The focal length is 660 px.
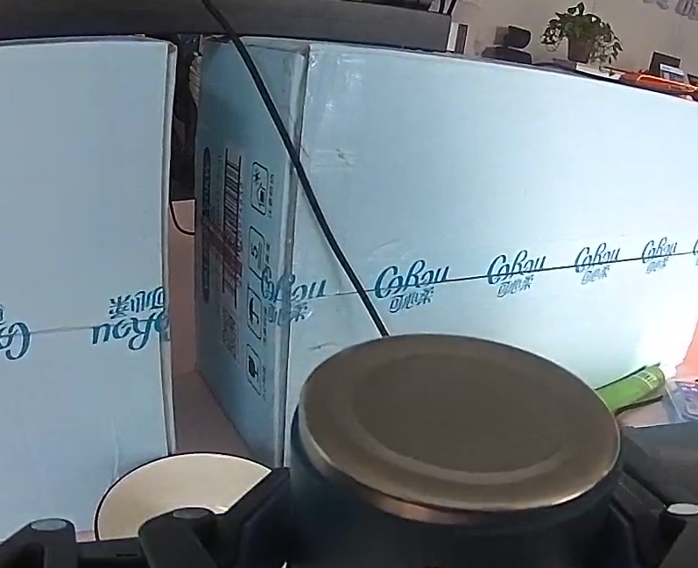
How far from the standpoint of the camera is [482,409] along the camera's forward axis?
0.112 metres

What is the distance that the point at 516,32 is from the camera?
154.99 inches

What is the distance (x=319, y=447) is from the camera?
0.100 m

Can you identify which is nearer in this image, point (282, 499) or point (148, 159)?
point (282, 499)

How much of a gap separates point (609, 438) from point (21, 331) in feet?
0.932

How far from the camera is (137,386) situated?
33.1 cm

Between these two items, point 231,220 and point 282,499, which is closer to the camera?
point 282,499

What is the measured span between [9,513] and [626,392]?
0.489 metres

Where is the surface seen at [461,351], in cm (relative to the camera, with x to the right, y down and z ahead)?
(2.3, 1.3, 12.9)

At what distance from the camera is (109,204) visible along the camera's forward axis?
11.48 inches

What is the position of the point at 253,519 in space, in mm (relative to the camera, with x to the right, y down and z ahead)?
(-18, 41, 109)

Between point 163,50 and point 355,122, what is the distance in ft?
0.354

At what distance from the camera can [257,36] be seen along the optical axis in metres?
0.367

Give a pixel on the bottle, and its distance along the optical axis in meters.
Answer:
[449, 531], 0.088 meters

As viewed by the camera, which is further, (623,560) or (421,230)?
(421,230)

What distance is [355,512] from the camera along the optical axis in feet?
0.309

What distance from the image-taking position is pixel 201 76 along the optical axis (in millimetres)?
414

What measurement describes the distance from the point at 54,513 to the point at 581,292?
1.301 feet
